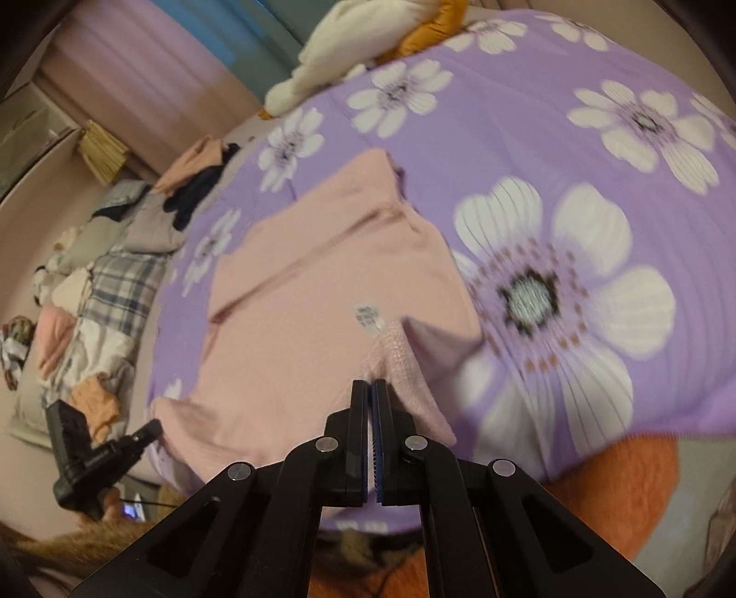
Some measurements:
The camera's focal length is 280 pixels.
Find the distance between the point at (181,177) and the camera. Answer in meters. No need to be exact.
The depth is 0.68m.
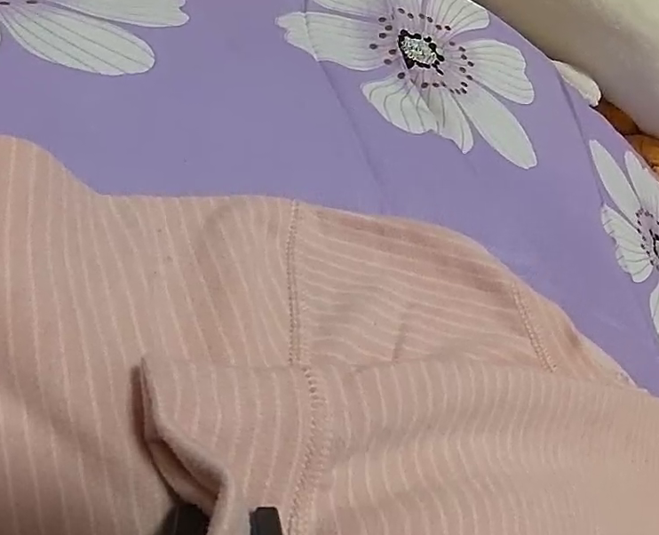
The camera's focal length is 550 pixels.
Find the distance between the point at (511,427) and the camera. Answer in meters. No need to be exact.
The depth is 0.16m.
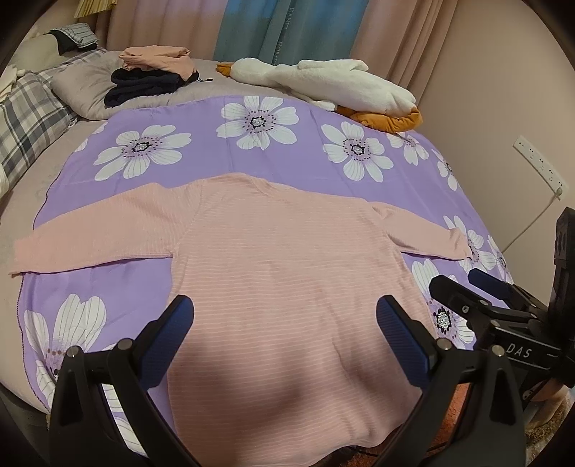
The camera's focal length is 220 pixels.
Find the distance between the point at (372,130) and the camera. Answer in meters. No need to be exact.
The depth is 0.67m.
